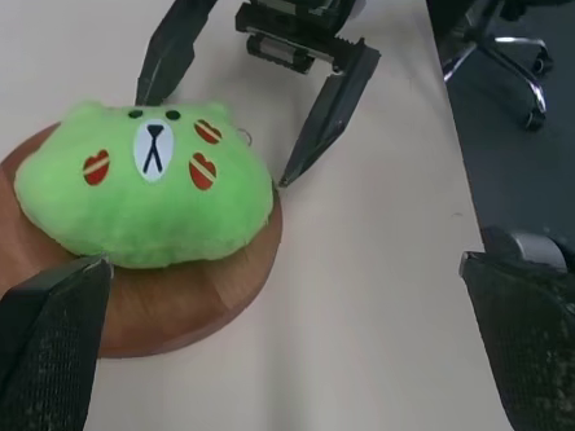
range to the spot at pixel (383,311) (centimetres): 23
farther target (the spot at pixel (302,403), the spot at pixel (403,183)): spot at pixel (403,183)
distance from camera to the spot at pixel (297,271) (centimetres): 23
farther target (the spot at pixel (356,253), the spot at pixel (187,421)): spot at pixel (356,253)
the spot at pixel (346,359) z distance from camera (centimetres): 21
